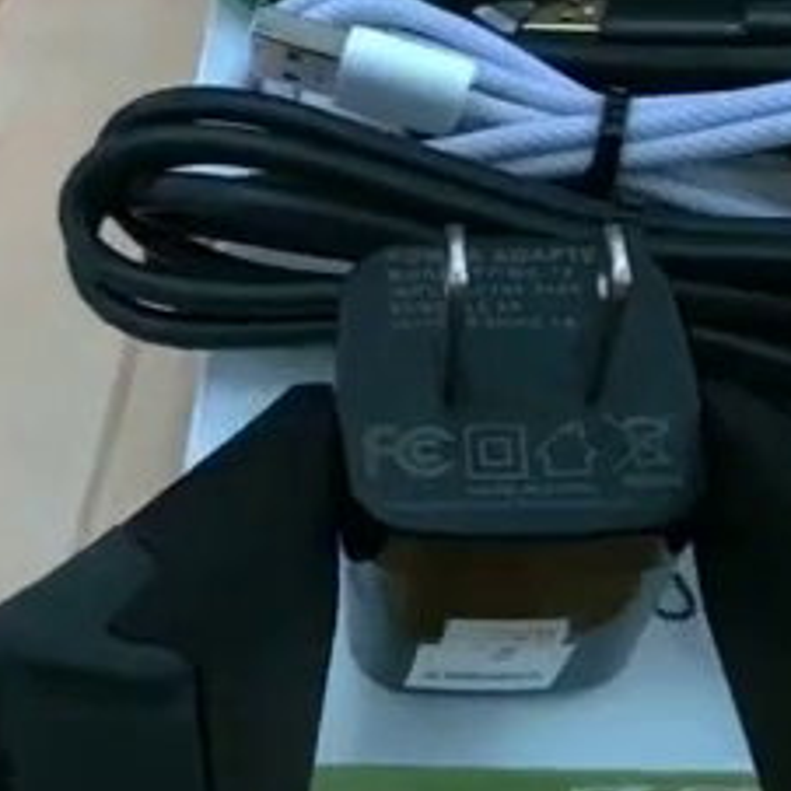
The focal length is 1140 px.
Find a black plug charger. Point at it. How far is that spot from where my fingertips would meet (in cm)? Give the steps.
Where the fingertips would meet: pixel (529, 440), depth: about 11.0 cm
Black plug charger: pixel (512, 341), depth: about 10.0 cm
Ahead = object depth - fingertip depth = 10.0 - 11.0 = -1.0 cm
Right of the fingertips: about -0.2 cm
Down from the fingertips: about -1.0 cm
Straight-line distance = sqrt(ahead^2 + right^2 + down^2) = sqrt((-1.0)^2 + (-0.2)^2 + (-1.0)^2) = 1.4 cm
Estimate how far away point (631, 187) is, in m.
0.146
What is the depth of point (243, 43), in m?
0.189
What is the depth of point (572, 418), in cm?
9.6
